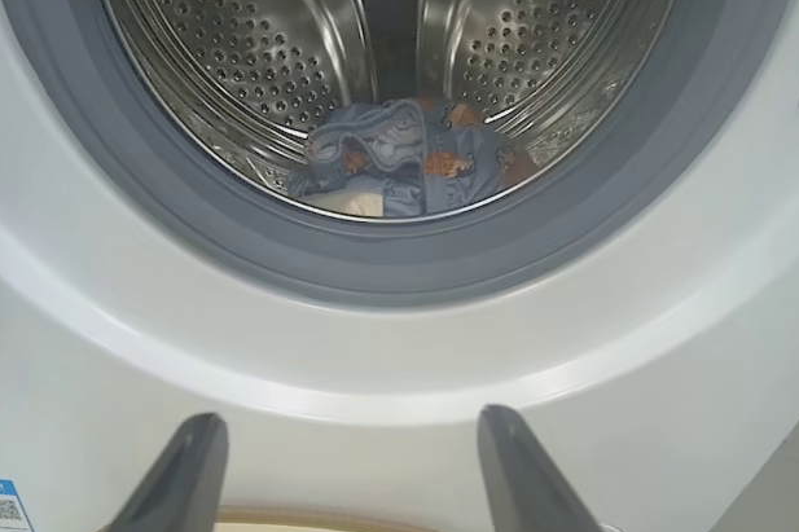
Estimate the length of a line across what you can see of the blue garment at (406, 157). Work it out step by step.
Actual size ≈ 15.5 cm
Edges: (308, 157), (514, 157)
Apparent size = 514 - 308 = 206 px
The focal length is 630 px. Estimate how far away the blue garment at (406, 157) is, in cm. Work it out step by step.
Depth = focal length * actual size / apparent size = 630 * 15.5 / 206 = 47.4 cm
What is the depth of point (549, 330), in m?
0.365
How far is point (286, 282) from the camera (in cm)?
34.4
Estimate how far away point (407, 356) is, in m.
0.378
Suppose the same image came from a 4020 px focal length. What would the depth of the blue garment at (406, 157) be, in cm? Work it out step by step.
Depth = focal length * actual size / apparent size = 4020 * 15.5 / 206 = 302.5 cm
